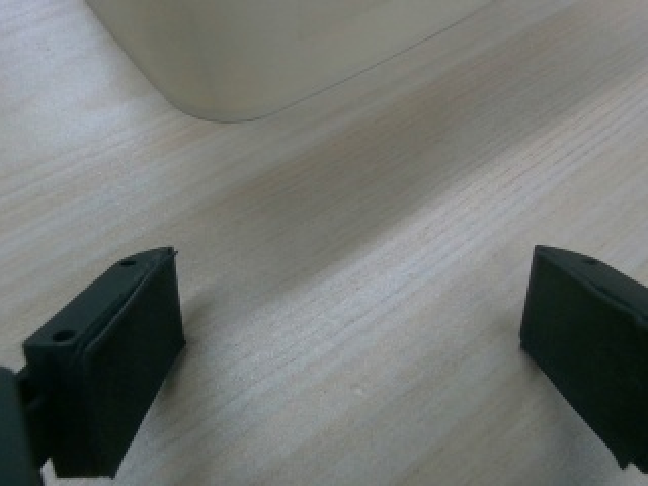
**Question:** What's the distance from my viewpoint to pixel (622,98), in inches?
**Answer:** Looks like 6in.

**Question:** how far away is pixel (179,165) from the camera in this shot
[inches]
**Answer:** The depth is 5in.

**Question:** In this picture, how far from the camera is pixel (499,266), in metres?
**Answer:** 0.12m from the camera.

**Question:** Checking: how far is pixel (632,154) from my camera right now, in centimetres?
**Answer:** It's 14cm away.

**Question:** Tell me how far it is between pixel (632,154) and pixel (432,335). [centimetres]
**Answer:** roughly 9cm

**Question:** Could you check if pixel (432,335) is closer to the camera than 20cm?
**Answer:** Yes

